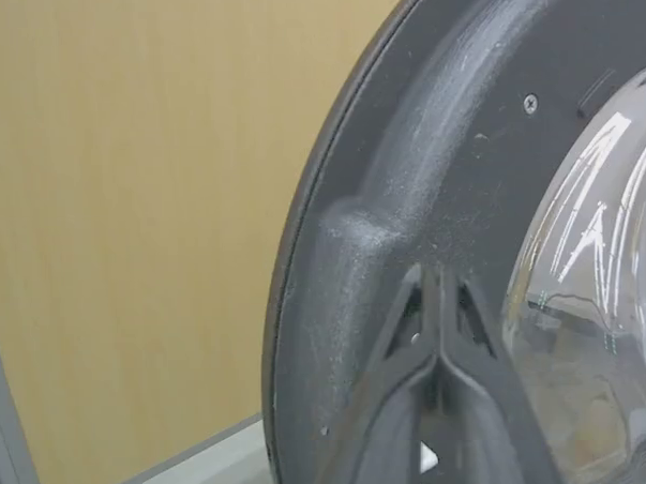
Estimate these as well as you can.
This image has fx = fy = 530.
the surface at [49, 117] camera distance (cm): 63.9
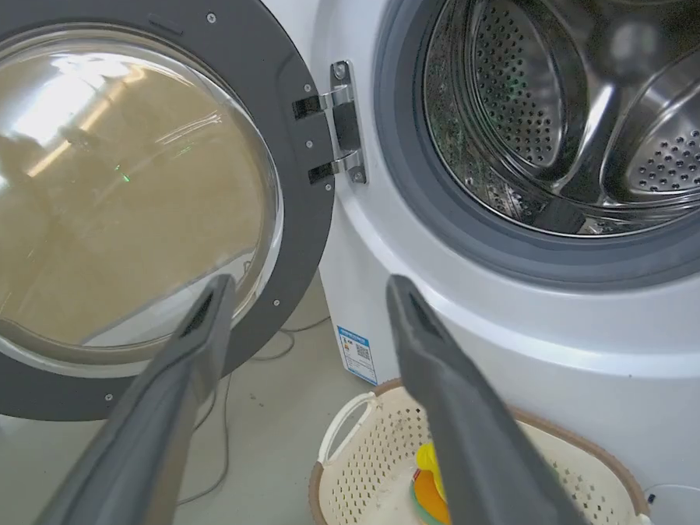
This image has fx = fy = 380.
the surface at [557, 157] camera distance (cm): 69.1
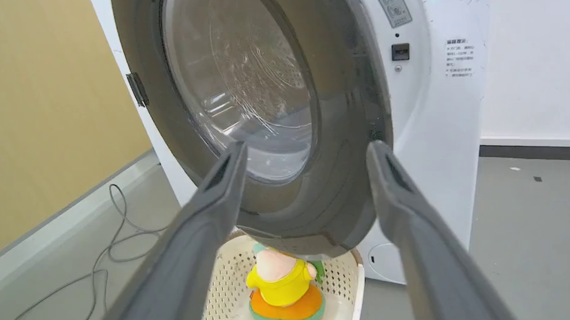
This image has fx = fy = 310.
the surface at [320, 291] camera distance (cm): 61.9
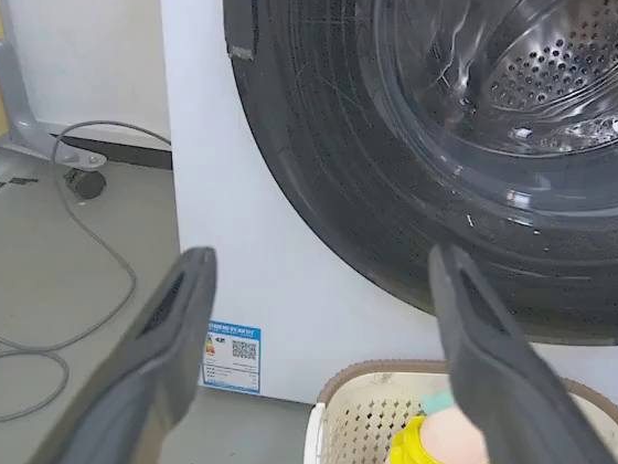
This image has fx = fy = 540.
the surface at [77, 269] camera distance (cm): 86.3
